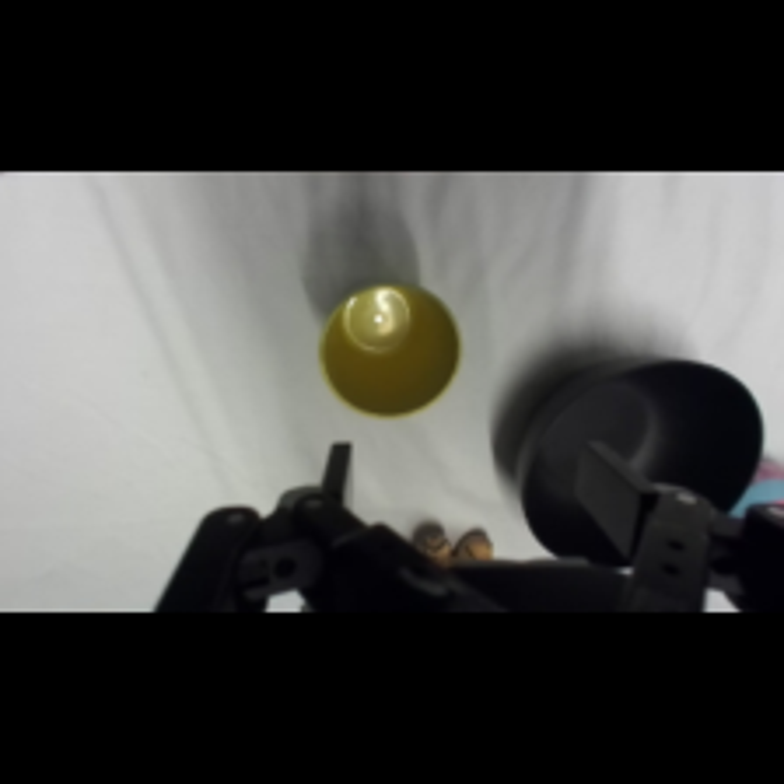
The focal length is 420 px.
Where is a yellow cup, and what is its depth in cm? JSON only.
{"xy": [386, 348], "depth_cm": 30.9}
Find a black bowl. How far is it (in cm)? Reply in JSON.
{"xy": [691, 425], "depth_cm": 33.5}
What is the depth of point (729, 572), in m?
0.108
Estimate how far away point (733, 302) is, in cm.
32.3
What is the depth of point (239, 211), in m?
0.269
